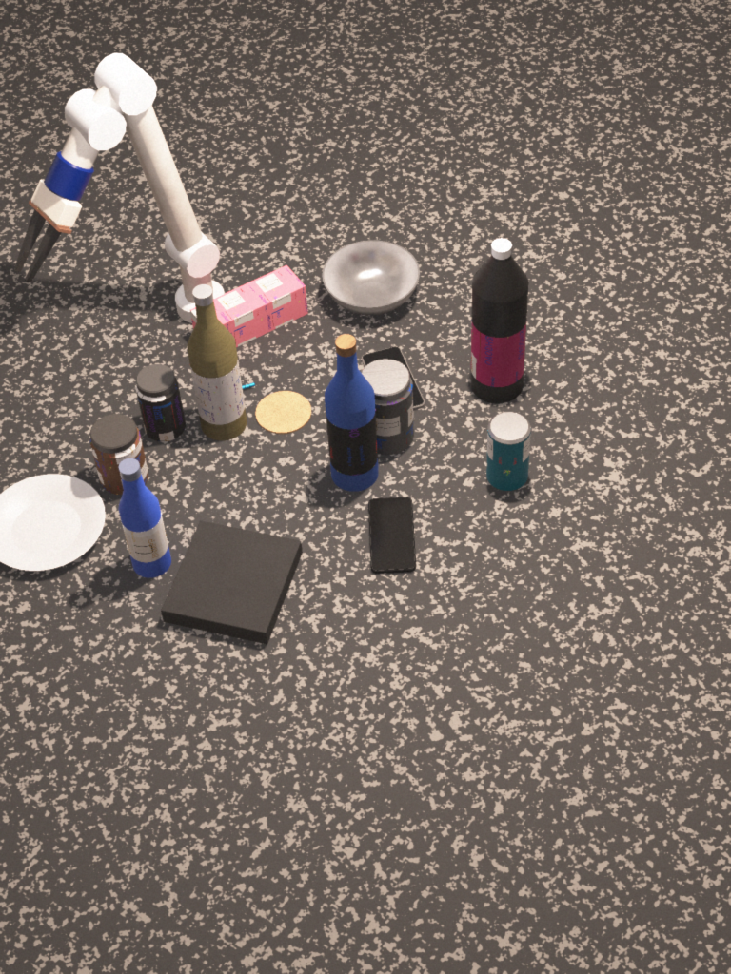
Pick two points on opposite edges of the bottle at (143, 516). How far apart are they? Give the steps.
Actual span ≈ 5.8 cm
Edges: (121, 522), (160, 513)
Apparent span = sqrt((160 - 121)^2 + (522 - 513)^2) = 40 px
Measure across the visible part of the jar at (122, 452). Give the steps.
Actual span ≈ 7.7 cm
Edges: (94, 460), (142, 447)
Apparent span = sqrt((142 - 94)^2 + (460 - 447)^2) = 50 px
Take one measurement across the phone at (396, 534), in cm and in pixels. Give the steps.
Actual span ≈ 6.8 cm
Edges: (369, 536), (413, 534)
Apparent span = sqrt((413 - 369)^2 + (536 - 534)^2) = 44 px
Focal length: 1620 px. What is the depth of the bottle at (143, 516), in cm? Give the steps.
Depth = focal length * actual span / apparent span = 1620 * 5.8 / 40 = 234.9 cm
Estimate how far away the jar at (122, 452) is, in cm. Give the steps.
Depth = focal length * actual span / apparent span = 1620 * 7.7 / 50 = 249.5 cm
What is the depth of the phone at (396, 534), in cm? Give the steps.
Depth = focal length * actual span / apparent span = 1620 * 6.8 / 44 = 250.4 cm
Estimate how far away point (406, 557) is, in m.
2.48
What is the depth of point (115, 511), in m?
2.57
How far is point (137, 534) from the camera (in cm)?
240.1
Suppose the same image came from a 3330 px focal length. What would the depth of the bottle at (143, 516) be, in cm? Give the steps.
Depth = focal length * actual span / apparent span = 3330 * 5.8 / 40 = 482.9 cm
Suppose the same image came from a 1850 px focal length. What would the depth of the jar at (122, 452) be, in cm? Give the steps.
Depth = focal length * actual span / apparent span = 1850 * 7.7 / 50 = 284.9 cm
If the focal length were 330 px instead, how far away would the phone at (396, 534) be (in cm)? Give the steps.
Depth = focal length * actual span / apparent span = 330 * 6.8 / 44 = 51.0 cm
